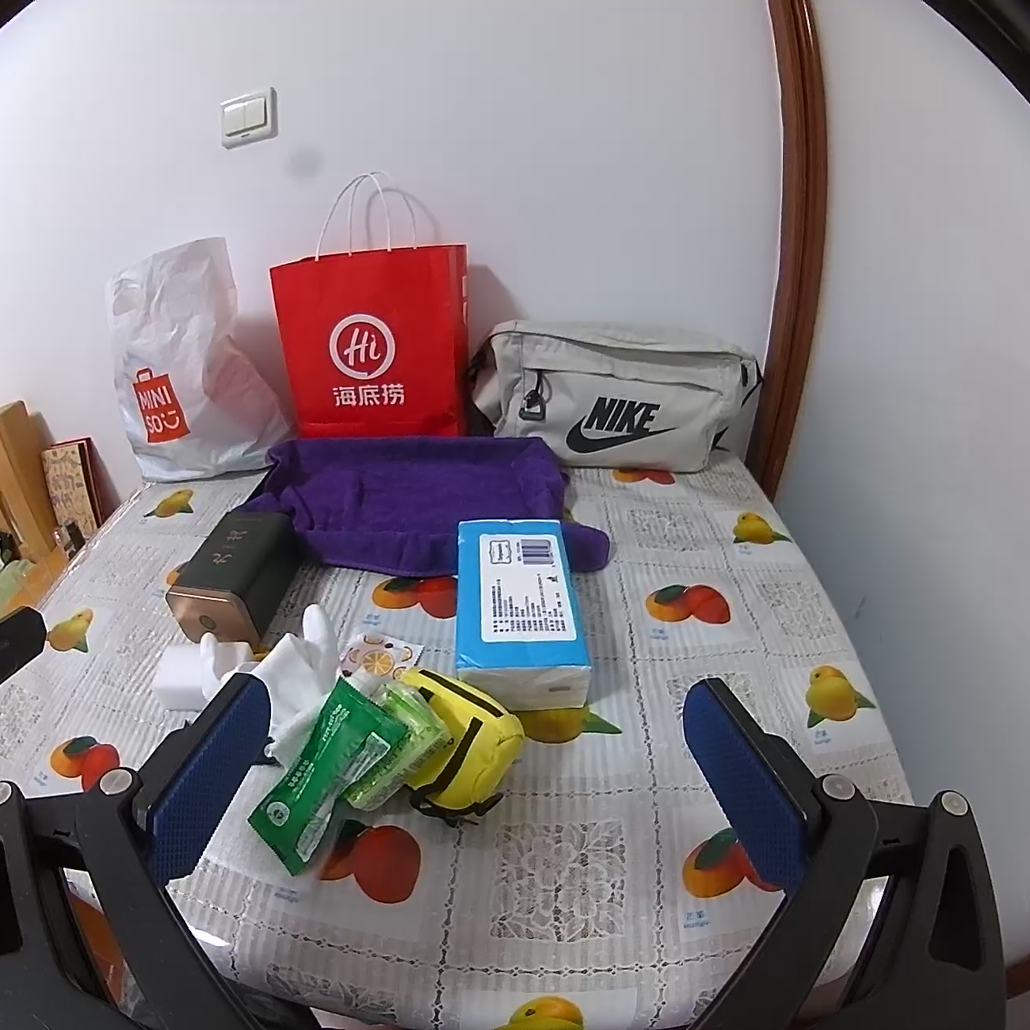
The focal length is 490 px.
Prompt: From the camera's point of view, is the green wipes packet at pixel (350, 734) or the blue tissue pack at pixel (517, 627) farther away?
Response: The blue tissue pack is the more distant one.

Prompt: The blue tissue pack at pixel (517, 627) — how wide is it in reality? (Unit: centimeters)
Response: Around 8.7 centimeters, I'd say.

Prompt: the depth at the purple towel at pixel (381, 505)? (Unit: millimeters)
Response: Its depth is about 549 millimeters.

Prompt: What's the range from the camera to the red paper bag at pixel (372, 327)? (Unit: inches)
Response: Estimated at 21.4 inches.

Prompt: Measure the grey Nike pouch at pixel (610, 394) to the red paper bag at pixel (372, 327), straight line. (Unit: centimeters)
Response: Somewhere around 30.0 centimeters.

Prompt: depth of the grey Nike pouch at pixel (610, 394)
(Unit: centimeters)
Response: I'd estimate 56.1 centimeters.

